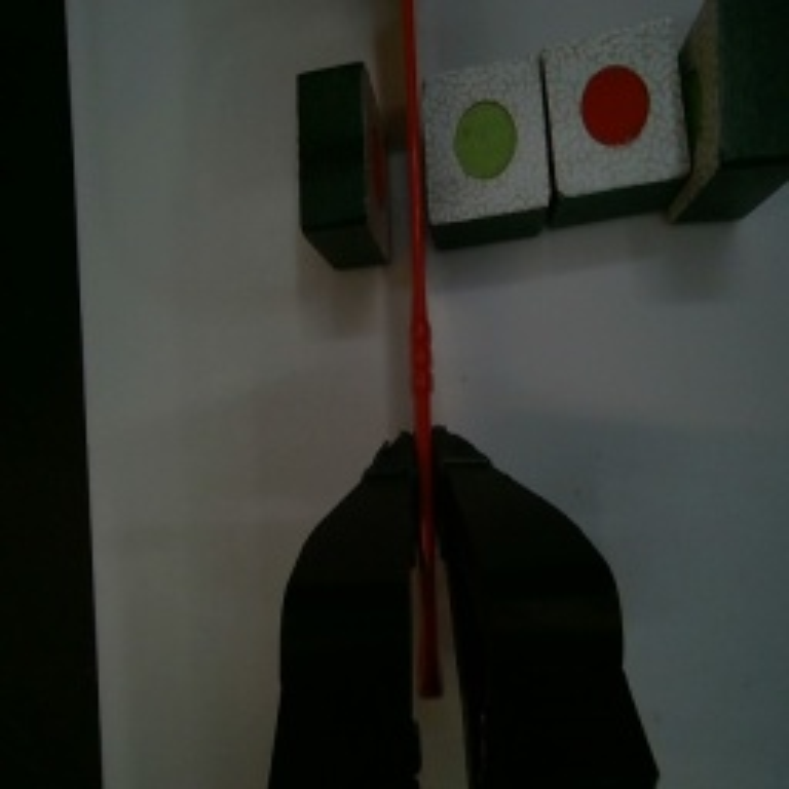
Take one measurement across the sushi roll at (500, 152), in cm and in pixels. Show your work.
Physical size: about 3.4 cm
Opposite edges: (427, 158), (547, 149)
Size in pixels = sqrt((547 - 427)^2 + (158 - 149)^2) = 120 px
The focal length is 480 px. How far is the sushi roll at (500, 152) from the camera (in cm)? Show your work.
Distance = focal length * physical size / size in pixels = 480 * 3.4 / 120 = 13.6 cm
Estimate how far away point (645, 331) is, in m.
0.153
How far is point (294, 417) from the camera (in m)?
0.173
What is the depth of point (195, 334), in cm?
18.2
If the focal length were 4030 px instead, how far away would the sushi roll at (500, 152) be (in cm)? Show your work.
Distance = focal length * physical size / size in pixels = 4030 * 3.4 / 120 = 114.2 cm
